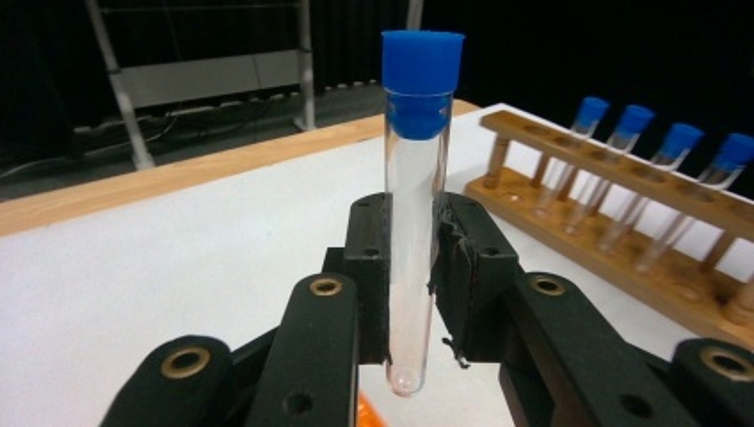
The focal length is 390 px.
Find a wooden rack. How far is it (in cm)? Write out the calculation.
Location: (687, 289)
Opposite edges: (601, 276), (644, 164)
Apparent size = sqrt((644 - 601)**2 + (276 - 164)**2) = 120 px
Real size ~ 9.0 cm
Distance from the camera = focal length * real size / apparent size = 390 * 9.0 / 120 = 29.2 cm
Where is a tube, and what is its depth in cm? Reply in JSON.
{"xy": [420, 52], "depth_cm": 6.0}
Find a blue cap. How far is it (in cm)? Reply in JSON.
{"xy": [683, 136], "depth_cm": 24.7}
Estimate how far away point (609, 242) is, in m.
0.31
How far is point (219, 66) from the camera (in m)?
1.58
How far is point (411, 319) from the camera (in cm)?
9.2
